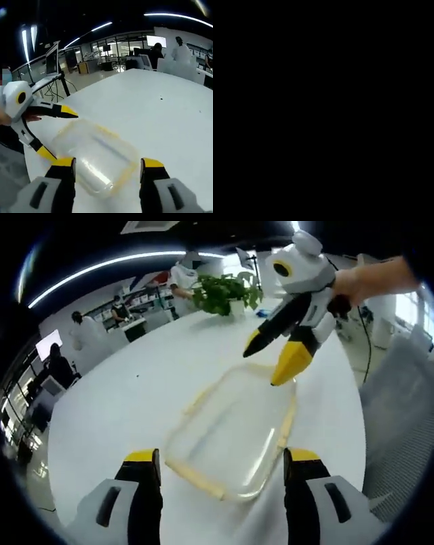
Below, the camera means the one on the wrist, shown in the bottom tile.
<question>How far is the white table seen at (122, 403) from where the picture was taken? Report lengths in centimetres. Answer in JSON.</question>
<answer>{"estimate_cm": 30.9}</answer>
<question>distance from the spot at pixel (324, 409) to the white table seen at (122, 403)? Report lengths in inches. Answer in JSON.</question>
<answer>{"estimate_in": 17.8}</answer>
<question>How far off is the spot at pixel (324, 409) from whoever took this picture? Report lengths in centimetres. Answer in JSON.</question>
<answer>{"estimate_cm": 20.5}</answer>
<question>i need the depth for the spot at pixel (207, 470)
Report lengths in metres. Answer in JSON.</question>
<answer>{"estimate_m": 0.157}</answer>
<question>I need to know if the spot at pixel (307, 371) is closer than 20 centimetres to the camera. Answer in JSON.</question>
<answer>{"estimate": false}</answer>
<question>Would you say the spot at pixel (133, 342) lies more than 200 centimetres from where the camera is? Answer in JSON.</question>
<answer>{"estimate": false}</answer>
